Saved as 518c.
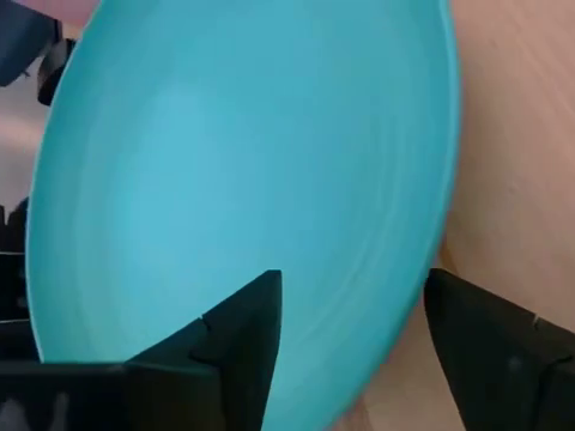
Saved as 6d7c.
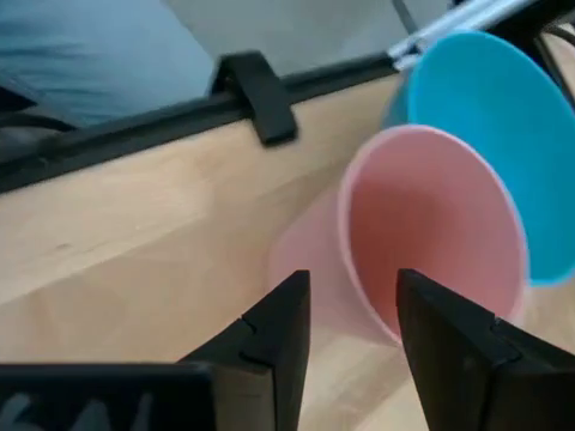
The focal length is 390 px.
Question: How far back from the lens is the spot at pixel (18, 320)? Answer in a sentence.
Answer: The camera is 16.2 centimeters from the spot at pixel (18, 320).

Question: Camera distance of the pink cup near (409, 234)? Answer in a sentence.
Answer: That's 17.7 centimeters.

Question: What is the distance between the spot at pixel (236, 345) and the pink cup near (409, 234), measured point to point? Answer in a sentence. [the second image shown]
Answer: That's roughly 13.1 centimeters.

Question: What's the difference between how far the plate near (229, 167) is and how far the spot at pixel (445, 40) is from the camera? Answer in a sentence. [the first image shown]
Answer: The plate near (229, 167) sits 7.5 centimeters further back.

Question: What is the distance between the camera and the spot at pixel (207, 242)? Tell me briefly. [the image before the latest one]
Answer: Approximately 17.9 centimeters.

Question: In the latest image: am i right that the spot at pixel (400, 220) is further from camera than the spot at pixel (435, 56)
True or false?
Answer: False

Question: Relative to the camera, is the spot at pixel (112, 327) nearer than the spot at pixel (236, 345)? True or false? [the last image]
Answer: False

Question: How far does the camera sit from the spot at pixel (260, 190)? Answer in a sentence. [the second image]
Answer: I'd say 21.6 centimeters.

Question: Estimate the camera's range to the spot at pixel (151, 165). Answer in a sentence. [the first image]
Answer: The spot at pixel (151, 165) sits about 20.9 centimeters away.

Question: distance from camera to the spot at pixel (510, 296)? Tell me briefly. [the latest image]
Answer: Looks like 13.6 centimeters.

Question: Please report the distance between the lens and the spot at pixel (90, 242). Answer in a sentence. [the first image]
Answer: I'd say 21.9 centimeters.

